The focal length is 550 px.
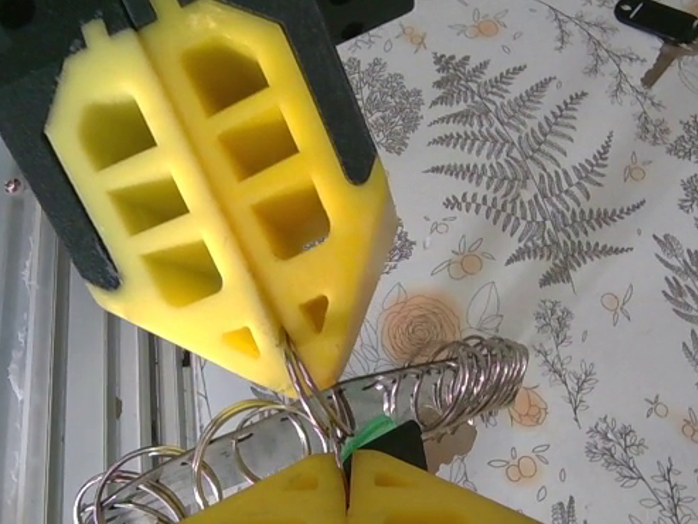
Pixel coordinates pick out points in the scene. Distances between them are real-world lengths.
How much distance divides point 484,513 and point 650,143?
0.923ft

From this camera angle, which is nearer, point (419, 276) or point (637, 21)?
point (419, 276)

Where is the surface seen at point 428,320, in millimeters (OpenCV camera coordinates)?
(38, 29, 269)

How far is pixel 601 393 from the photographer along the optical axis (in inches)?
9.70

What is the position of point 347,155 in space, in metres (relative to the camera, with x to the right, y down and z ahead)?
(0.000, -0.016, 0.083)

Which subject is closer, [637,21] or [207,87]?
[207,87]

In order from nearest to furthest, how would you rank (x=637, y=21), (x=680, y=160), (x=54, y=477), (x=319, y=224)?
1. (x=319, y=224)
2. (x=54, y=477)
3. (x=680, y=160)
4. (x=637, y=21)

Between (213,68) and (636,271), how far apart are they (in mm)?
245

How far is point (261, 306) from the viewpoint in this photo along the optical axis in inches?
3.37

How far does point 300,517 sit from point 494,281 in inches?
8.63

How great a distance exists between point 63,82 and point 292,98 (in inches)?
1.34

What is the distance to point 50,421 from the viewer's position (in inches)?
10.61

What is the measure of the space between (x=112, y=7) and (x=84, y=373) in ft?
0.789

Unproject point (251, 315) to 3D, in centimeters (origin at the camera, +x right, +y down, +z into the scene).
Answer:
(-1.5, 0.8, 8.6)

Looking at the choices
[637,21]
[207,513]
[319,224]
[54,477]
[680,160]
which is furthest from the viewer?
[637,21]

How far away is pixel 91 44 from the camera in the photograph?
81mm

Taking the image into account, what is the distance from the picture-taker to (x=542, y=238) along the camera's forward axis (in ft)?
0.914

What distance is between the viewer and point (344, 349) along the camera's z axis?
0.302 feet

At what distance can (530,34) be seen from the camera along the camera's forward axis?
1.085 feet

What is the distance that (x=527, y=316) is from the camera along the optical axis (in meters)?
0.264

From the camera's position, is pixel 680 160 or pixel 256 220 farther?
pixel 680 160

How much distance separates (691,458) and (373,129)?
22.2 centimetres

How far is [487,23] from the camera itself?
0.338m
